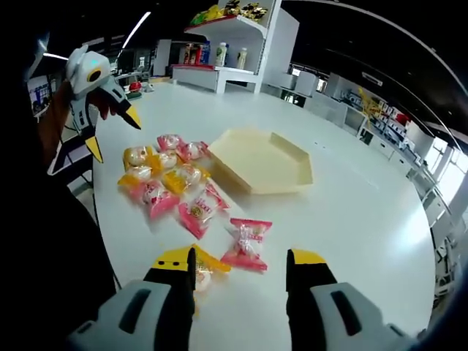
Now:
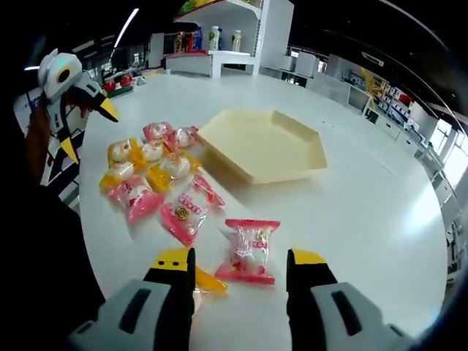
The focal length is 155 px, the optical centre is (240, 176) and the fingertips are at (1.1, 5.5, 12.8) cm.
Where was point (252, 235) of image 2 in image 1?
[251, 231]
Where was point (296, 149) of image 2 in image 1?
[288, 167]
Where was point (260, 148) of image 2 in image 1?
[258, 165]
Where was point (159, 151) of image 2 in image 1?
[174, 160]
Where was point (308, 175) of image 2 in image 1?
[297, 189]
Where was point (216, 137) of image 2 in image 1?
[222, 153]
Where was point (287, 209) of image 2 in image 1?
[279, 215]
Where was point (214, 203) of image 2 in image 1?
[221, 206]
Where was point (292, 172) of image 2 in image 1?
[284, 186]
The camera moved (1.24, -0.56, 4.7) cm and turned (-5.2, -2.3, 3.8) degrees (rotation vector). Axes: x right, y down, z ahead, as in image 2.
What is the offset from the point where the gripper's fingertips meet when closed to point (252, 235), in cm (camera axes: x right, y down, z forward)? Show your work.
Match in image 1: (251, 231)
Lens distortion: small
Without the rotation = (251, 231) rotated by (5.2, 2.3, -3.8) degrees = (260, 215)
Shift in y = 215 - 235 = -20 px
Pixels from centre = 215 - 176 = 39 px
Depth = (focal length * move down - pixels from centre * move ahead) / shift = (155 * (-0.56) - 39 * 4.7) / (-20) = (-86.8 - 183.3) / (-20) = -270.1 / (-20) = 13.5 cm
Right of the camera: about 1.1 cm
Down from the camera: about 5.4 cm
Offset = (right, down, depth) - fingertips = (1.1, 5.4, 13.5) - (1.1, 5.5, 12.8) = (0.0, -0.1, 0.7) cm
Between the fingers? maybe
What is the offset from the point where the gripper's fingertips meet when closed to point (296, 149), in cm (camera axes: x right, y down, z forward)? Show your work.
Match in image 1: (288, 167)
Lens distortion: small
Without the rotation = (288, 167) rotated by (5.2, 2.3, -3.8) degrees = (294, 149)
Shift in x = 294 - 296 = -2 px, too small to triangulate
Depth by eye: about 25.8 cm
Right of the camera: about 9.8 cm
Down from the camera: about -4.7 cm
Offset = (right, down, depth) - fingertips = (9.8, -4.7, 25.8) - (1.1, 5.5, 12.8) = (8.7, -10.2, 13.0) cm
Between the fingers? no
